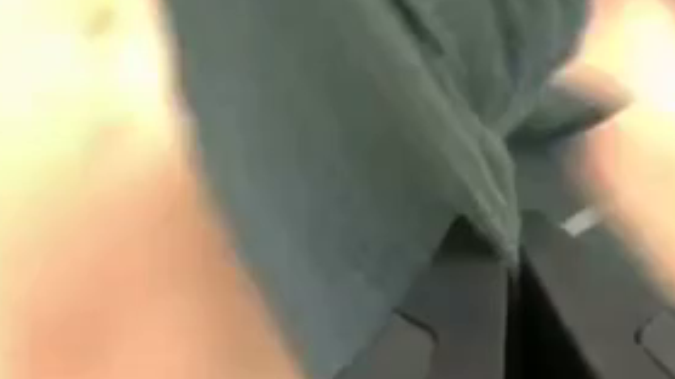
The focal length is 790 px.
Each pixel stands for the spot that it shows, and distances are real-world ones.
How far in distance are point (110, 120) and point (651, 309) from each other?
443 millimetres

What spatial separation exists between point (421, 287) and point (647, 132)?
516mm

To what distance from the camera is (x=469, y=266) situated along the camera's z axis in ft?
0.272

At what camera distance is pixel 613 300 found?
73mm

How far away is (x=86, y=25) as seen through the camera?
52.6 centimetres

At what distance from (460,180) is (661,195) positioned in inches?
17.98

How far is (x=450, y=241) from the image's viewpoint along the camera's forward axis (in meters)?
0.090

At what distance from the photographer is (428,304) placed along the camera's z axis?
7.5cm

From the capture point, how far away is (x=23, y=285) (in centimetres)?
40.6

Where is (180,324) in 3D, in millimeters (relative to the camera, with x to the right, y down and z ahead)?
(-75, 65, 405)

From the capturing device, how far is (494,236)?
3.57 inches

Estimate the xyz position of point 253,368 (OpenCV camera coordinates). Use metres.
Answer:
(-0.039, 0.085, 0.395)

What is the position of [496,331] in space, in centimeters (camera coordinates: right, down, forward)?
(1.4, 1.2, 6.9)

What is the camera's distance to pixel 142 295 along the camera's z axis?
0.411 m

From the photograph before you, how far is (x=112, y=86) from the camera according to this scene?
49.7cm

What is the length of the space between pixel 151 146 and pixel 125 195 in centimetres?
3.7
